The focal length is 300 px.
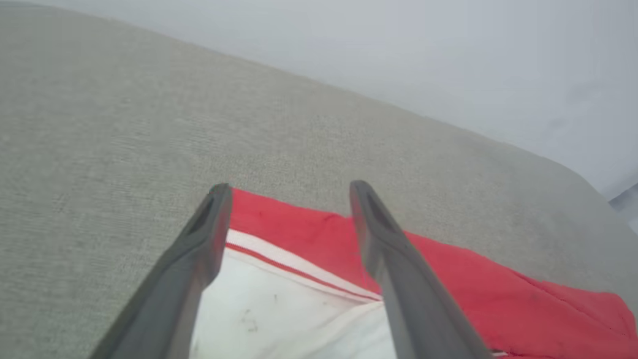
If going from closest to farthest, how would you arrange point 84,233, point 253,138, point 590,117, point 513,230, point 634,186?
point 84,233 → point 253,138 → point 513,230 → point 590,117 → point 634,186

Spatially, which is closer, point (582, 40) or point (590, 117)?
point (582, 40)

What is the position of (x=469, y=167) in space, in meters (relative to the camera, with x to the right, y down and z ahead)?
(0.207, -0.017, 0.424)

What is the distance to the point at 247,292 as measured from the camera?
0.650ft

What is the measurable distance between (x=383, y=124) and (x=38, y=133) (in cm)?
37.4

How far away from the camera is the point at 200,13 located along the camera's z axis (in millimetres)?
541

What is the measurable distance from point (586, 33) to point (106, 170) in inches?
34.36

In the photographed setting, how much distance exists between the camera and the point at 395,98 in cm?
69.6

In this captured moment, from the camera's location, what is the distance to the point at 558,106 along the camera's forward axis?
2.433 feet

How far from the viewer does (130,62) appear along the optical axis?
31.9cm

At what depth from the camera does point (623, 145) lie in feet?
2.78

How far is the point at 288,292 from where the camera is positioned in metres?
0.21

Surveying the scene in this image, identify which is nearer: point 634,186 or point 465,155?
point 465,155

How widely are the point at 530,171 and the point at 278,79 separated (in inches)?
16.84

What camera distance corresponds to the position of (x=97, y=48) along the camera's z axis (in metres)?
0.32

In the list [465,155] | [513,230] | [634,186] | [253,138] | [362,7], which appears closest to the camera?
[253,138]

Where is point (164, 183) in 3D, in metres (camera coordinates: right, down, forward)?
(-0.120, 0.003, 0.228)

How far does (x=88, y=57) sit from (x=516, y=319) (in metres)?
0.49

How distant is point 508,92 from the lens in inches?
27.72

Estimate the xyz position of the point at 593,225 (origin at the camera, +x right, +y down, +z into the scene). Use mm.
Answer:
(411, 70, 457)

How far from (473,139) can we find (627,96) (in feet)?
1.88

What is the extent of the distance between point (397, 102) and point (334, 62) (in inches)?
7.13
